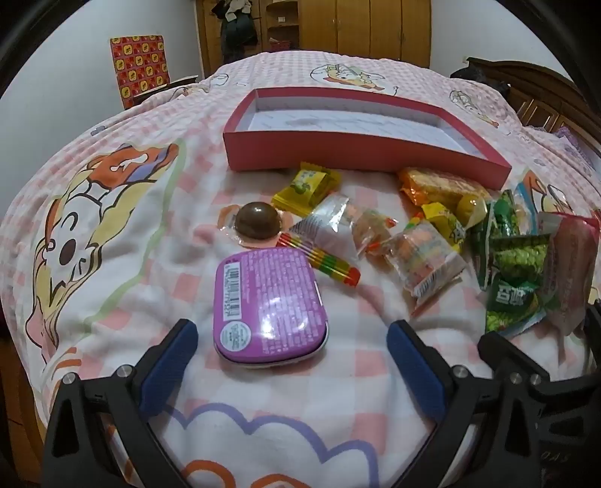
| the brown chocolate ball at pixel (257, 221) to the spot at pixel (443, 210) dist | 115 mm |
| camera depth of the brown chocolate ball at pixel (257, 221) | 133 mm |
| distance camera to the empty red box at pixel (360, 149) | 150 mm |
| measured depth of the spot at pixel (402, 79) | 586 mm |
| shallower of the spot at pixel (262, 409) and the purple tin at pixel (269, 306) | the spot at pixel (262, 409) |
